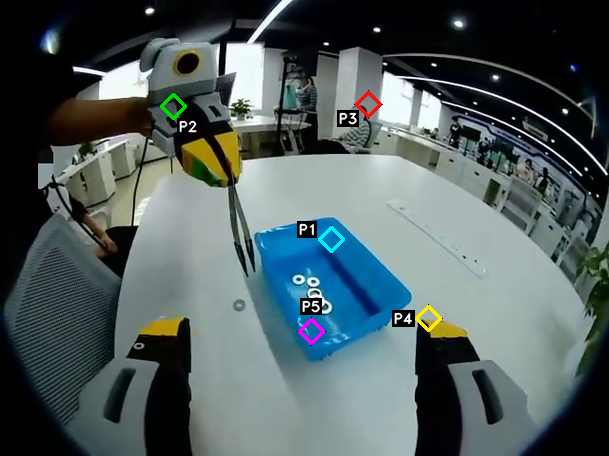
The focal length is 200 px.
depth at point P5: 199 mm
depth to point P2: 138 mm
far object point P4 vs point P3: point P3
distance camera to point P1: 301 mm
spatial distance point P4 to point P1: 184 mm
